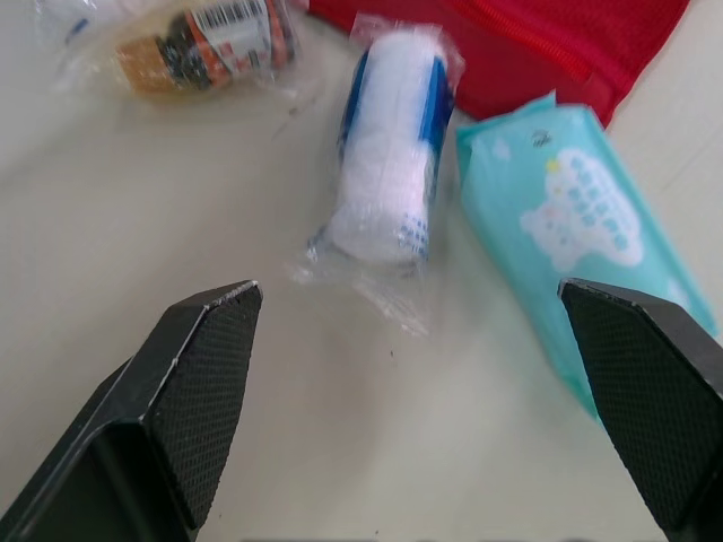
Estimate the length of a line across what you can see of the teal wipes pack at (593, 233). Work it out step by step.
True span ~ 5.0 cm
Edge pixels: (509, 284), (645, 202)
Span in the image = sqrt((645 - 509)**2 + (284 - 202)**2) = 159 px
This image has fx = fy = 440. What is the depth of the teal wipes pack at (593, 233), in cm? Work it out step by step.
Depth = focal length * true span / span in the image = 440 * 5.0 / 159 = 13.8 cm
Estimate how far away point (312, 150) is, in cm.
16.5
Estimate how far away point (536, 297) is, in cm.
13.8
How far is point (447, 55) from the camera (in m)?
0.17
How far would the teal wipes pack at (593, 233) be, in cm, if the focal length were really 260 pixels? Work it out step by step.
Depth = focal length * true span / span in the image = 260 * 5.0 / 159 = 8.2 cm
